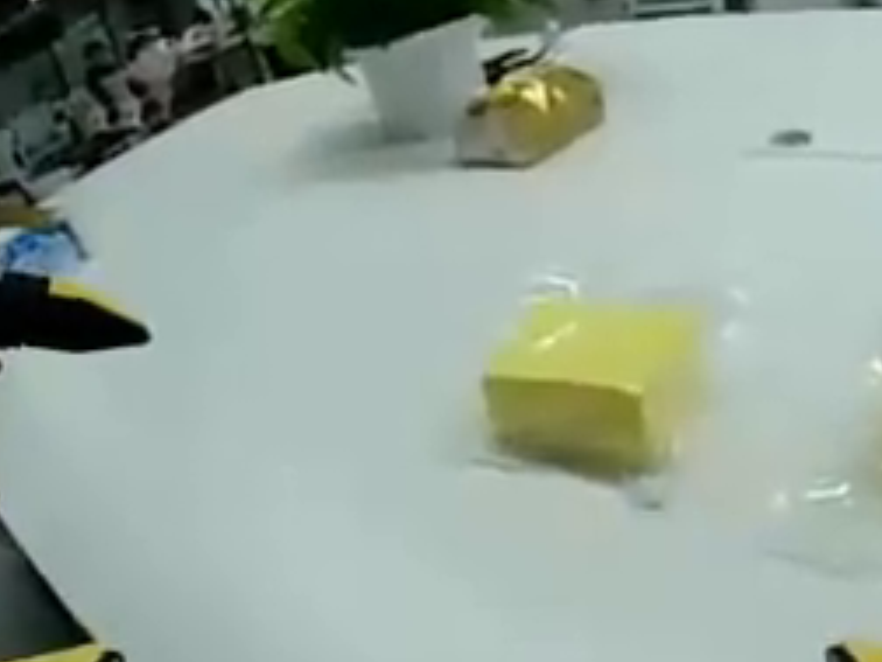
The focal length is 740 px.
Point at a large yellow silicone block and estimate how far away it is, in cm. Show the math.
Position in the image: (596, 380)
Opposite edges: (484, 379), (701, 394)
Apparent span = sqrt((701 - 484)^2 + (394 - 379)^2) = 218 px
Physical span ≈ 9.9 cm
Depth = focal length * physical span / apparent span = 740 * 9.9 / 218 = 33.6 cm
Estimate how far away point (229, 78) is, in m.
5.018
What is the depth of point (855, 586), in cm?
22.9
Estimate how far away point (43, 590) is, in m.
0.366
